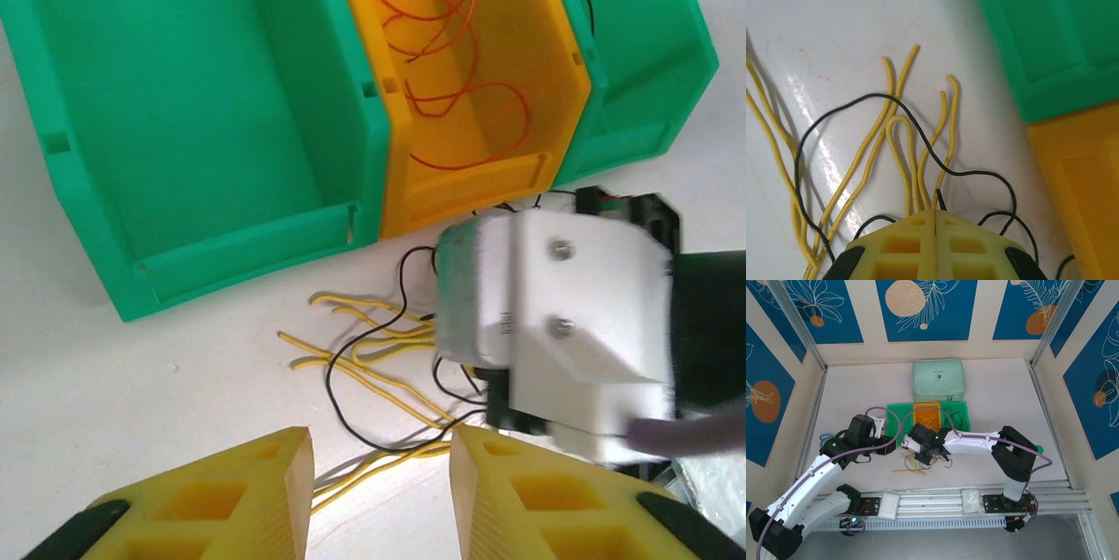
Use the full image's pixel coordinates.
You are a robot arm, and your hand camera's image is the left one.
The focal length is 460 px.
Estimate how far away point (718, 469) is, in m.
0.340
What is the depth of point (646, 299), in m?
0.131
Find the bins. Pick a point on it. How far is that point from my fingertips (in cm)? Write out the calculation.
Where the fingertips would meet: at (381, 450), depth: about 9.4 cm
Bins: at (198, 129), depth: about 23.1 cm
Ahead = object depth - fingertip depth = 23.1 - 9.4 = 13.7 cm
Right of the fingertips: about -9.0 cm
Down from the fingertips: about -11.1 cm
Straight-line distance = sqrt(ahead^2 + right^2 + down^2) = sqrt(13.7^2 + (-9.0)^2 + (-11.1)^2) = 19.8 cm
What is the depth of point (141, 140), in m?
0.220
